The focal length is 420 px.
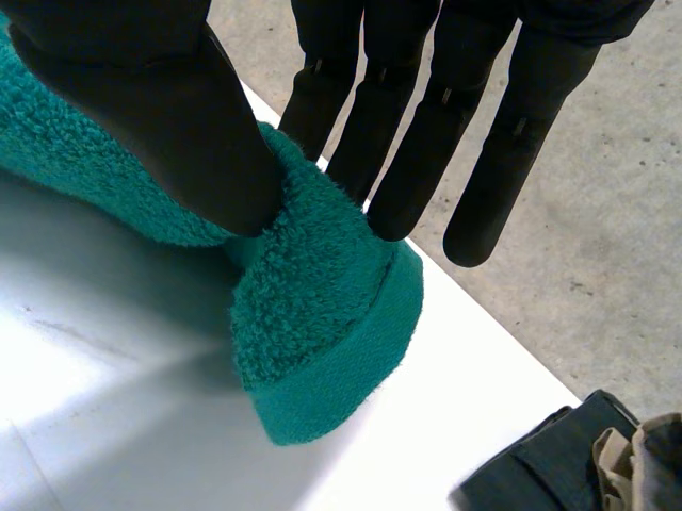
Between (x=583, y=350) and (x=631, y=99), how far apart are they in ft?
1.03

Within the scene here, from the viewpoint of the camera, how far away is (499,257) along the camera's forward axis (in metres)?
0.58

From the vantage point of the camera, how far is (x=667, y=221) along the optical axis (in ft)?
1.58

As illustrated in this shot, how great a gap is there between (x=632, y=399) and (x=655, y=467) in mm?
356

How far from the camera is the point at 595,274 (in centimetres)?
52.4

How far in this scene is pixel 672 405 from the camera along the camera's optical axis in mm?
508

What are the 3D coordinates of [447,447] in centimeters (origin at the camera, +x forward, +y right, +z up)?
(27.0, 7.1, -12.7)

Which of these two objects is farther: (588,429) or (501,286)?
(501,286)

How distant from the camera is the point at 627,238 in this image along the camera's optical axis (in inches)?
19.83

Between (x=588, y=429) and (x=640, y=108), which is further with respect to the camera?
(x=640, y=108)

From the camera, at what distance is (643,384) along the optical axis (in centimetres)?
51.8

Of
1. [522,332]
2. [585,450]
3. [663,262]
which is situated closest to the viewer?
[585,450]

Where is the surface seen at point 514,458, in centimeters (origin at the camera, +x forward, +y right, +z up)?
(23.1, 9.8, -11.4)

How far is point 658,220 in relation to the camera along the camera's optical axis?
1.597 ft

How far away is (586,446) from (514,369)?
211 millimetres

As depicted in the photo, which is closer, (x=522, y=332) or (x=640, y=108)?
(x=640, y=108)

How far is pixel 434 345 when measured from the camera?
38.5cm

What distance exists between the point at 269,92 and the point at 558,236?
514 mm

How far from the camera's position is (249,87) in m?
0.74

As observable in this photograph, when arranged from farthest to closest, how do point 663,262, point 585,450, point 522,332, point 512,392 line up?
point 522,332 > point 663,262 > point 512,392 > point 585,450

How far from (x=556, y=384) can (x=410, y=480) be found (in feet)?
1.31

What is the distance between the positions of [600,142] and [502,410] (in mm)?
354

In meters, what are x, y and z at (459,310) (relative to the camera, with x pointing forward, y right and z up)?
(0.514, 0.150, -0.071)
